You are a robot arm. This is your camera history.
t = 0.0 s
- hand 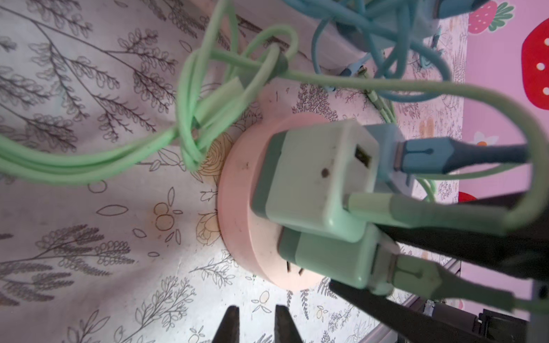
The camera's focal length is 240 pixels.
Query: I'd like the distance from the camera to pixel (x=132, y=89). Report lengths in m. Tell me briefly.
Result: Maybe 0.10 meters.
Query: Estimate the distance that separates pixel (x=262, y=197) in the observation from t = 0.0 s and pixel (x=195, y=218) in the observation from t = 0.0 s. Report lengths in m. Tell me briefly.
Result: Approximately 0.04 meters.
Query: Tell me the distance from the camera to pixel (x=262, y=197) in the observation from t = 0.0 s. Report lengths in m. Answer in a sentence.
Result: The camera is 0.11 meters from pixel (x=262, y=197) in the observation from t = 0.0 s.
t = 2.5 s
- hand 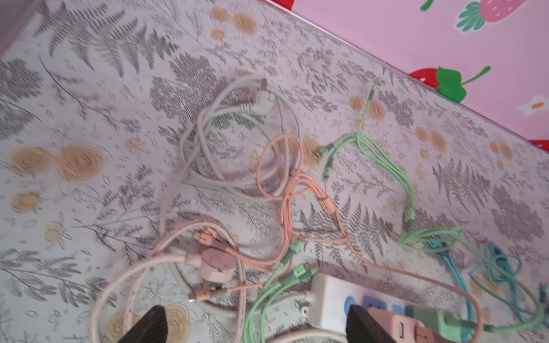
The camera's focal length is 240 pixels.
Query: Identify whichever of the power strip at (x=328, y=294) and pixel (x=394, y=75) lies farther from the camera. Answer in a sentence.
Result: It's pixel (x=394, y=75).
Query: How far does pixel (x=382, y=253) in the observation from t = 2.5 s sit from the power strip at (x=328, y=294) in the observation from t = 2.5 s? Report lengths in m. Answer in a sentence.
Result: The distance is about 0.13 meters.
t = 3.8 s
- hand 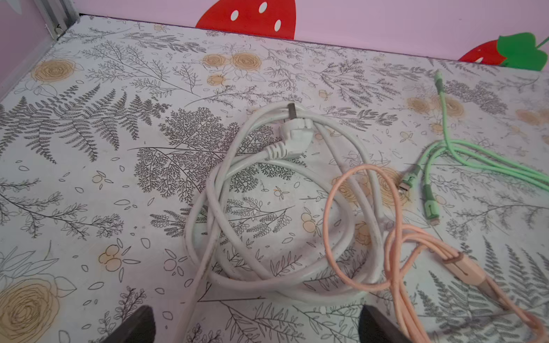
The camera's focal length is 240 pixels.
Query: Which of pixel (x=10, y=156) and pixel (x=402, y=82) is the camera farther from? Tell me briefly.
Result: Looks like pixel (x=402, y=82).
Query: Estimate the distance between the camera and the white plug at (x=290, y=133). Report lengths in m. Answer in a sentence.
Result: The depth is 0.21 meters.
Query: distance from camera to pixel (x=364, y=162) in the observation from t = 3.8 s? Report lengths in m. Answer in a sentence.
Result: I'd say 0.21 meters.
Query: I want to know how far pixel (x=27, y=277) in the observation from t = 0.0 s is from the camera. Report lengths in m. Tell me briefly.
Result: About 0.08 meters from the camera.
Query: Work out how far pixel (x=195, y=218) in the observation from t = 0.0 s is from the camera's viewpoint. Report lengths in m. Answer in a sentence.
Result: I'd estimate 0.12 meters.
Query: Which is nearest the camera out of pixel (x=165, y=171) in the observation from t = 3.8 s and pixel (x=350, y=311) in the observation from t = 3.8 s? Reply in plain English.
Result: Pixel (x=350, y=311) in the observation from t = 3.8 s, by the look of it.
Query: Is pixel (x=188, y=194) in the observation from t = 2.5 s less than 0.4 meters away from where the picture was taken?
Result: Yes
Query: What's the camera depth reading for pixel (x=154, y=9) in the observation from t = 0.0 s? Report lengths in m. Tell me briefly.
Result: Somewhere near 0.11 meters.
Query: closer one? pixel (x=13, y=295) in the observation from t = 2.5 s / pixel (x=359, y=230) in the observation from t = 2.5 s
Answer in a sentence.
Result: It looks like pixel (x=13, y=295) in the observation from t = 2.5 s is nearer.
